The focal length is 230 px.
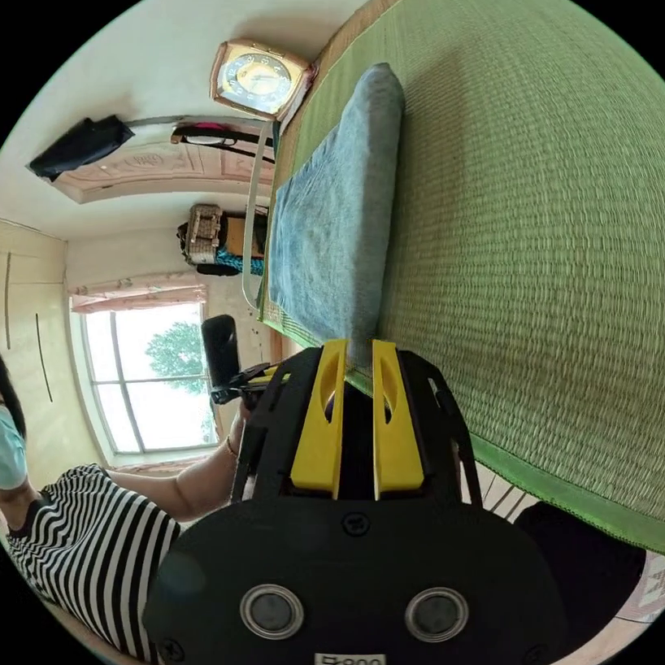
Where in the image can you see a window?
(167,383)

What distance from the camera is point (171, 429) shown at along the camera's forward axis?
239.6 centimetres

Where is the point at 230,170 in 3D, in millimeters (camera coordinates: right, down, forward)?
(-642, -979, 1140)

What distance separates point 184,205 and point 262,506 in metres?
2.034

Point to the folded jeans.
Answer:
(330, 220)

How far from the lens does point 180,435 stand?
2.451 metres

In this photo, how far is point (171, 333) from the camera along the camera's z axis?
2.177 metres

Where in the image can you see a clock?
(261,77)

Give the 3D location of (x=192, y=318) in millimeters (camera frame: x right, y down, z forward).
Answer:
(-1492, -166, 2214)

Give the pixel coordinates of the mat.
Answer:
[549,236]

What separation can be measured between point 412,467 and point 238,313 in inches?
96.30

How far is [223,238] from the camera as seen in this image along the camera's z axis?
5.357ft

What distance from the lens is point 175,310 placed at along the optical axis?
2.127m

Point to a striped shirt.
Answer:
(86, 537)

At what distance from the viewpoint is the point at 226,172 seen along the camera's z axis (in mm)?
1167

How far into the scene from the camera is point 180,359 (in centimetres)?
228.0

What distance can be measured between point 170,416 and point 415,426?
3.239 meters

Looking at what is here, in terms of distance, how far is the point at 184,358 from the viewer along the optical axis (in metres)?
2.299
